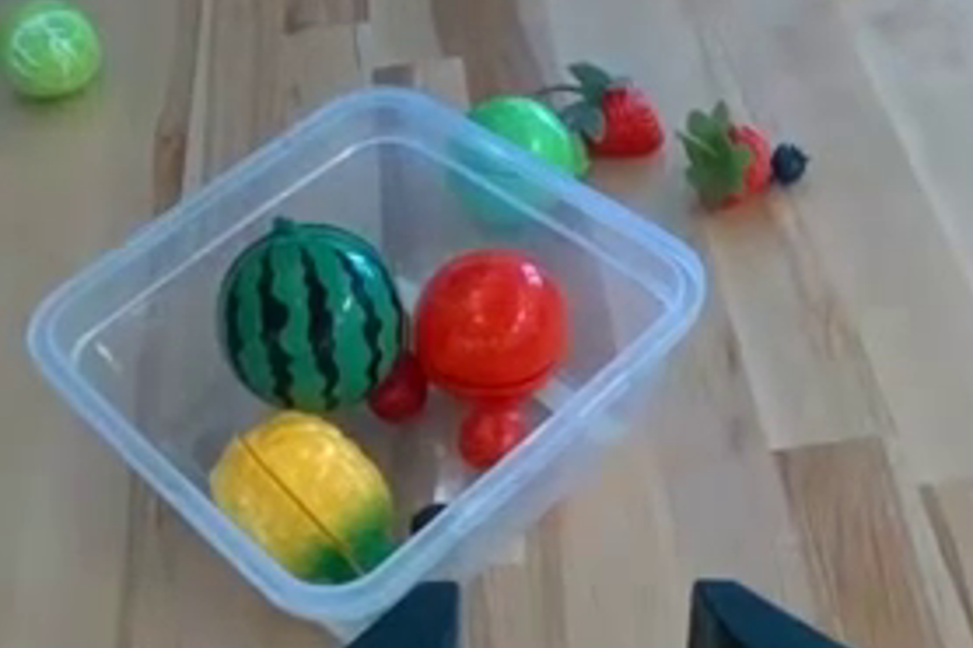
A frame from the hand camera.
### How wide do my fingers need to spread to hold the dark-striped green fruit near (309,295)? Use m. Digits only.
0.061

